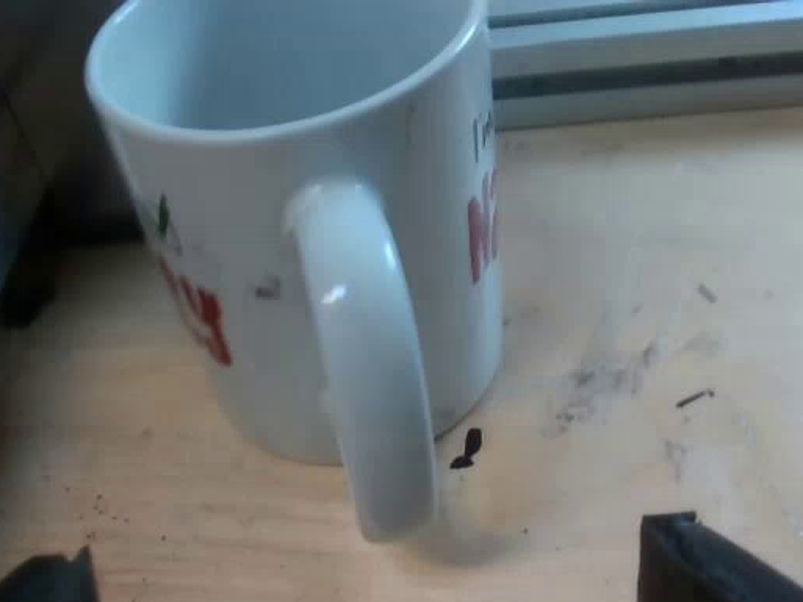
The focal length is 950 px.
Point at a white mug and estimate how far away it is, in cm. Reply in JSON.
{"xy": [304, 149], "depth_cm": 16.9}
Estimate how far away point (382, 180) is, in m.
0.18
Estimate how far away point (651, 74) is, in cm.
30.3
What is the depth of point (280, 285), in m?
0.19
